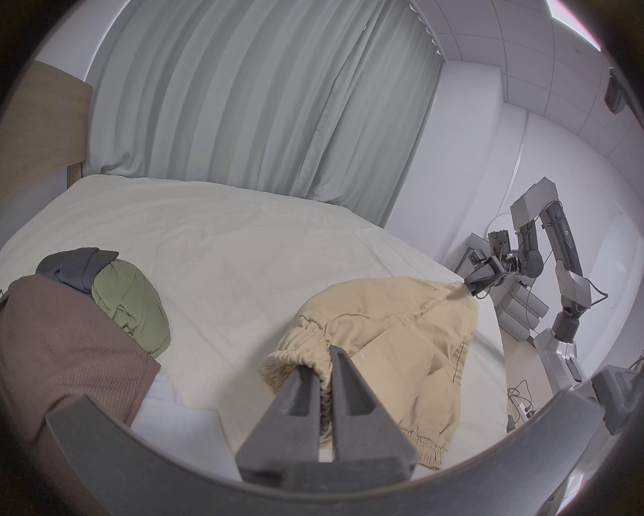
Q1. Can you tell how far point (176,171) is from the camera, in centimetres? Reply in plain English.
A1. From the viewpoint of this photo, point (176,171) is 73.2 centimetres away.

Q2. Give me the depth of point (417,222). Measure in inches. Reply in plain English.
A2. The camera sees point (417,222) at a depth of 79.1 inches.

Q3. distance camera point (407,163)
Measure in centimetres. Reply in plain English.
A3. Point (407,163) appears at a camera distance of 183.5 centimetres.

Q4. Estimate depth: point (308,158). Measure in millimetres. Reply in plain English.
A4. In this image, the depth of point (308,158) is roughly 1163 millimetres.

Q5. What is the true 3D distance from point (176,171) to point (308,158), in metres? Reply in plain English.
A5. Measured in 3D, the distance from point (176,171) to point (308,158) is 0.871 metres.

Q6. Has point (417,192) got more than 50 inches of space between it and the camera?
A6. yes

